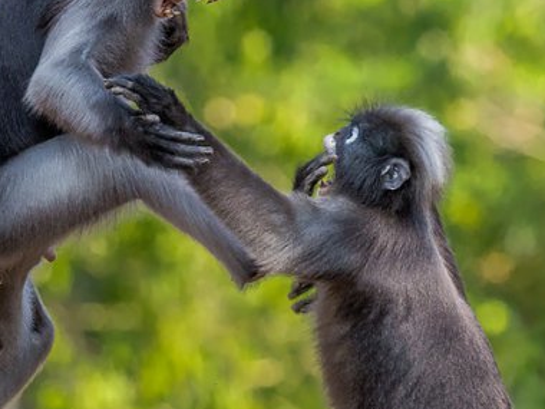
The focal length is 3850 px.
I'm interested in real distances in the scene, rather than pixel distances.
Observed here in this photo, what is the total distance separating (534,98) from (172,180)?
25537 mm

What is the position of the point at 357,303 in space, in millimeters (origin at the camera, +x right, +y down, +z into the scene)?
(224, 260, 10142)

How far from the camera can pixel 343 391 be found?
10.2m

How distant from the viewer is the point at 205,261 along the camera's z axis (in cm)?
3149

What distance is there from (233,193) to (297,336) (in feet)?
77.5

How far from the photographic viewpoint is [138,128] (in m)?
10.2

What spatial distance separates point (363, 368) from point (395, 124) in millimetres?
703

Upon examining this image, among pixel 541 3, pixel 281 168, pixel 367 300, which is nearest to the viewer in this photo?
pixel 367 300

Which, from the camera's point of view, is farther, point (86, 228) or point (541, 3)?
point (541, 3)

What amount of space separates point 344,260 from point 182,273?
2103 centimetres

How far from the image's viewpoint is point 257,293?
32049mm

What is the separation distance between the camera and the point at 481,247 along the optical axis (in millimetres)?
34452

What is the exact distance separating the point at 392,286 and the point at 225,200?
19.3 inches

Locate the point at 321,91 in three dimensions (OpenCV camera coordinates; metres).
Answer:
(0.38, -0.87, 29.49)

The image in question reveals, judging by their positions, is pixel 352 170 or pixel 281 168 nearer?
pixel 352 170

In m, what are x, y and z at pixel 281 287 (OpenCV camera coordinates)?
(0.07, 0.67, 30.89)

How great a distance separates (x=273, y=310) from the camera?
3274 centimetres

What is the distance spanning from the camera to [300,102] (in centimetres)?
2925

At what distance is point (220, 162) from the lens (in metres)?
10.1

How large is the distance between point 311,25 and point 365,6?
0.58 meters

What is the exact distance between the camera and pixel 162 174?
10631 millimetres

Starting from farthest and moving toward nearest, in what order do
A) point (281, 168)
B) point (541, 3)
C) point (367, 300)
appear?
point (541, 3), point (281, 168), point (367, 300)

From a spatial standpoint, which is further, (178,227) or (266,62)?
(266,62)
